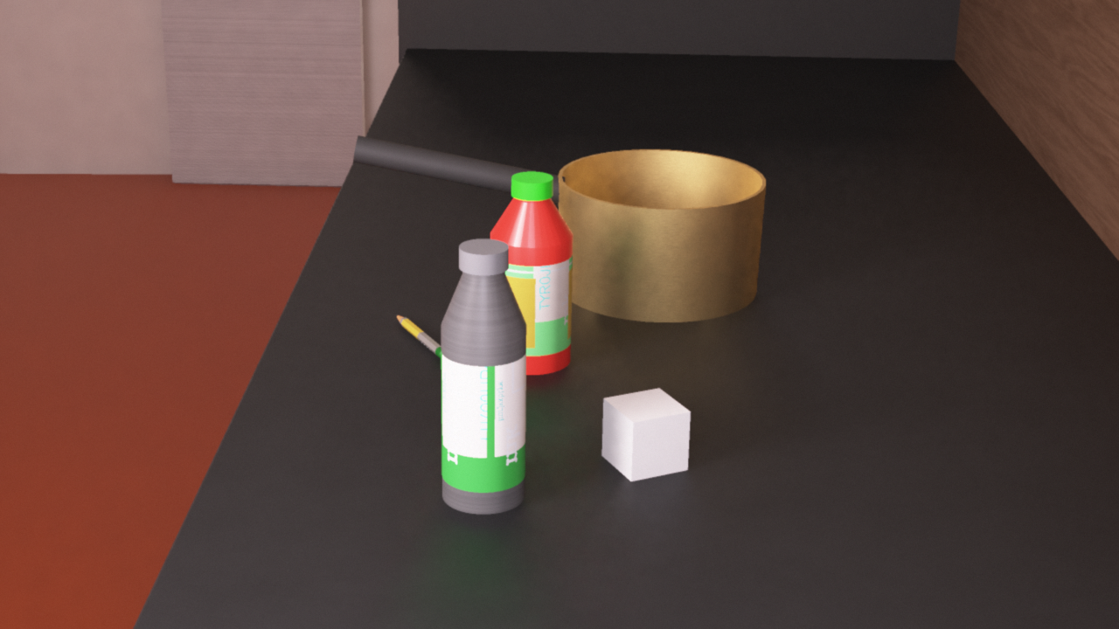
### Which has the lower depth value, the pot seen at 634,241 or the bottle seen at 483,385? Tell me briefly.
The bottle.

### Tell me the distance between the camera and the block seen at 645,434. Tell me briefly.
Estimated at 113.4 centimeters.

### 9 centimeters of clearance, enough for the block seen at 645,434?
yes

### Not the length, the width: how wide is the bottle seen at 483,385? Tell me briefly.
Maybe 5.1 centimeters.

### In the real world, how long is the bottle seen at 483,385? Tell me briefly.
I'd put the bottle seen at 483,385 at 17.2 centimeters.

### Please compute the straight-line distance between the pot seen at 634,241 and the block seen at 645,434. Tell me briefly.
About 28.3 centimeters, straight-line.

